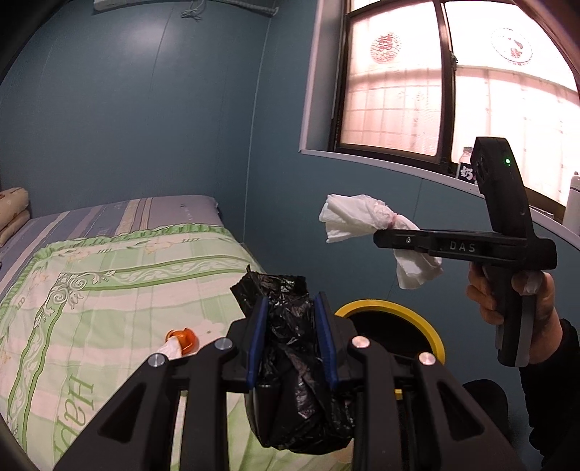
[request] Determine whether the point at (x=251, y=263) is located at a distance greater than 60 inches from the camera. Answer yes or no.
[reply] no
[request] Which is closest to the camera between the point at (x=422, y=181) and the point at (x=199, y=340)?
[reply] point at (x=199, y=340)
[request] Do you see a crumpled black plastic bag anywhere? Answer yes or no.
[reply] yes
